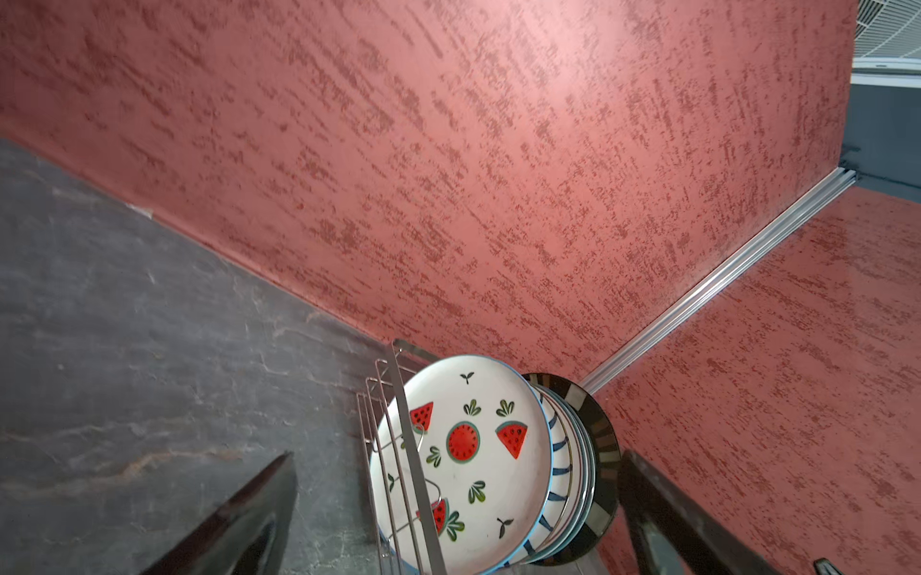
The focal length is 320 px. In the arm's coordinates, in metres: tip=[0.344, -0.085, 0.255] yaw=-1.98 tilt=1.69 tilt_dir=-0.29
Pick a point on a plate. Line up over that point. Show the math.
Plate: at (481, 434)
Spot straight below the gripper: below the picture
Gap right in the picture ≈ 0.146 m
Gap up in the picture ≈ 0.221 m
Picture right, in the arm's axes = (cos(yaw), sin(yaw)) = (cos(-1.98), sin(-1.98)) = (-0.398, -0.917)
Picture up, in the arm's axes = (-sin(yaw), cos(yaw)) = (0.917, -0.398)
Move = gap right · picture right + gap up · picture up = 0.146 · (-0.398, -0.917) + 0.221 · (0.917, -0.398) = (0.145, -0.222) m
Target = tip + move = (0.344, -0.085) + (0.145, -0.222) = (0.489, -0.307) m
Length of the move = √(0.145² + (-0.222)²) = 0.265 m
Lined up already (within 0.02 m)? 0.265 ≥ 0.02, so no
